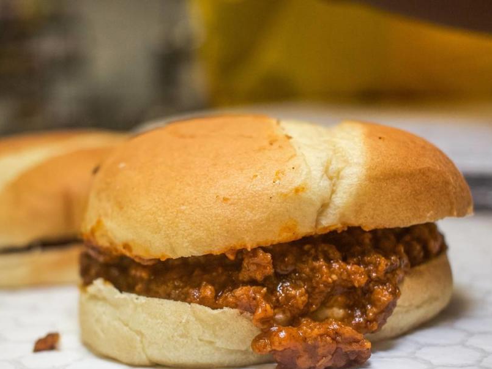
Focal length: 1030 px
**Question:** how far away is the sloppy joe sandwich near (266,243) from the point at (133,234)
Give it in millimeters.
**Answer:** 38 mm

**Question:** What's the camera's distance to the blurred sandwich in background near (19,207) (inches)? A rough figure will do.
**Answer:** Depth: 15 in.

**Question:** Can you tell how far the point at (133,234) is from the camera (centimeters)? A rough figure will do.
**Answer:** Approximately 28 cm.

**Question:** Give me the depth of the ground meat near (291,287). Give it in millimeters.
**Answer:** The ground meat near (291,287) sits about 279 mm away.

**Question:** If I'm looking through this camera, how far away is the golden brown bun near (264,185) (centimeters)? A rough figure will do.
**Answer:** Roughly 27 cm from the viewpoint.

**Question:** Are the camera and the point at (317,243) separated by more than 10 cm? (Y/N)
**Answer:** Y

